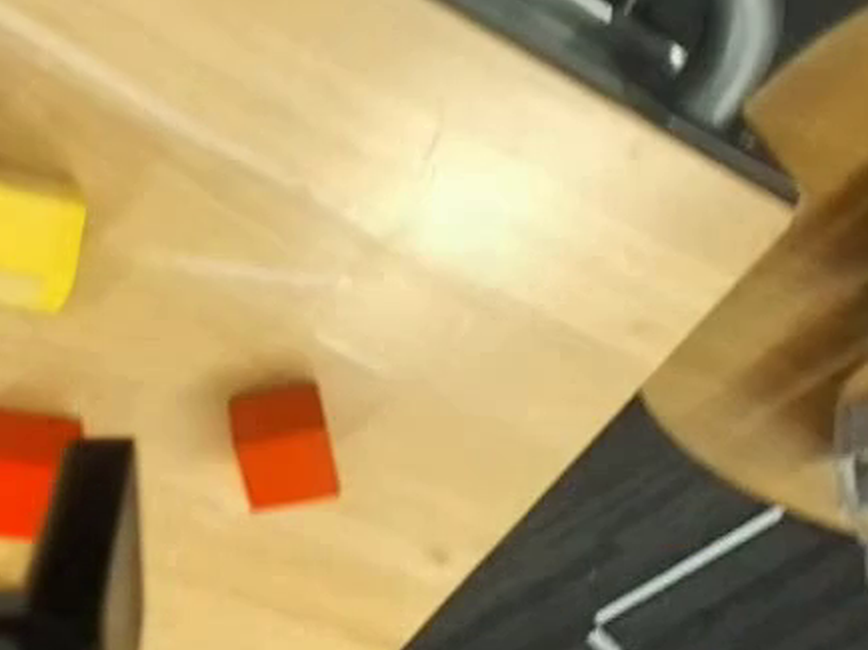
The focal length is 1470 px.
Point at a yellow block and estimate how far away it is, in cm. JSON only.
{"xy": [7, 249], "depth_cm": 42.5}
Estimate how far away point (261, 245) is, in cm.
47.6
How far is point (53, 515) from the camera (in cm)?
13.8
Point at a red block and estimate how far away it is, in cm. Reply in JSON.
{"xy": [25, 439], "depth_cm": 50.0}
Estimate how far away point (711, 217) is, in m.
0.489
